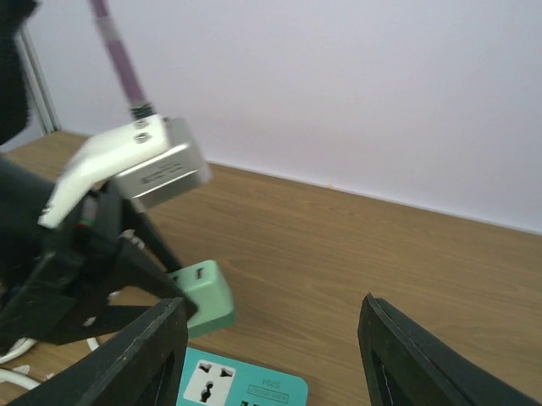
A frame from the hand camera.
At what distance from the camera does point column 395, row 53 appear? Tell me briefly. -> About 45.7 centimeters.
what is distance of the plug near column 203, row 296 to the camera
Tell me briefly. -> I'd estimate 21.8 centimeters.
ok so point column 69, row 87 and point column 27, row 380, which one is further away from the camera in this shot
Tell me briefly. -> Point column 69, row 87 sits farther back.
